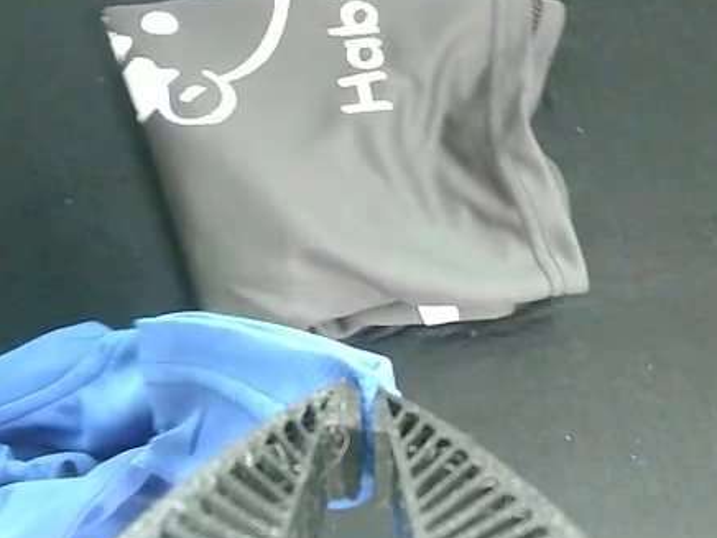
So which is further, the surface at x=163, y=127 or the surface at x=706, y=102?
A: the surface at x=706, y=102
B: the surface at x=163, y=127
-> A: the surface at x=706, y=102
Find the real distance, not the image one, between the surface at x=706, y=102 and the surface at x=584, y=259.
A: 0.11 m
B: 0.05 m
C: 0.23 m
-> A: 0.11 m
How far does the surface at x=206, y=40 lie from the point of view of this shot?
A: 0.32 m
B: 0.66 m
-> A: 0.32 m
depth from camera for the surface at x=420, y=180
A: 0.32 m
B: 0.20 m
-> A: 0.32 m
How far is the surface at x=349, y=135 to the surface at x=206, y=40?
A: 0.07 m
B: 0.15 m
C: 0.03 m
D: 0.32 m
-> A: 0.07 m
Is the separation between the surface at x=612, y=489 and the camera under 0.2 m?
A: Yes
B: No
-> B: No
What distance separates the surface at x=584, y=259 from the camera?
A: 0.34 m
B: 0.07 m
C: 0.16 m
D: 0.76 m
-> A: 0.34 m
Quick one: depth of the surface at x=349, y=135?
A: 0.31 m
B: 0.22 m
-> A: 0.31 m
